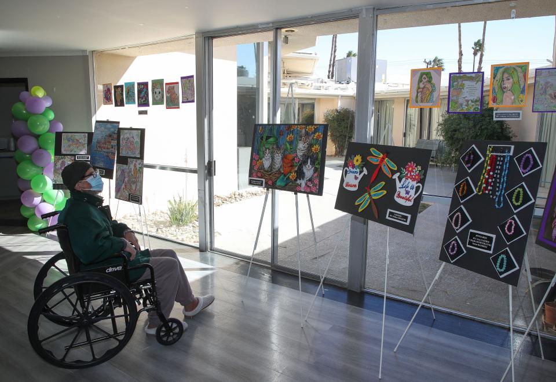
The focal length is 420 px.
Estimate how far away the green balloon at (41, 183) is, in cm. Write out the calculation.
Opposite edges: (30, 184), (52, 184)
Real span: about 29.4 cm
Span in the image = 52 - 30 = 22 px
Depth = focal length * real span / span in the image = 420 * 29.4 / 22 = 561.3 cm
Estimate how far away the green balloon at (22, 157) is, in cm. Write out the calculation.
Opposite edges: (14, 156), (30, 156)
Real span: about 22.2 cm
Span in the image = 30 - 14 = 16 px
Depth = focal length * real span / span in the image = 420 * 22.2 / 16 = 582.8 cm
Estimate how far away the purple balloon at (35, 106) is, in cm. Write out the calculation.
Opposite edges: (25, 105), (45, 105)
Real span: about 26.9 cm
Span in the image = 45 - 25 = 20 px
Depth = focal length * real span / span in the image = 420 * 26.9 / 20 = 564.9 cm
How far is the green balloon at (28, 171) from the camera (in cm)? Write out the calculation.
Opposite edges: (16, 170), (42, 170)
Real span: about 35.0 cm
Span in the image = 42 - 16 = 26 px
Depth = focal length * real span / span in the image = 420 * 35.0 / 26 = 565.4 cm
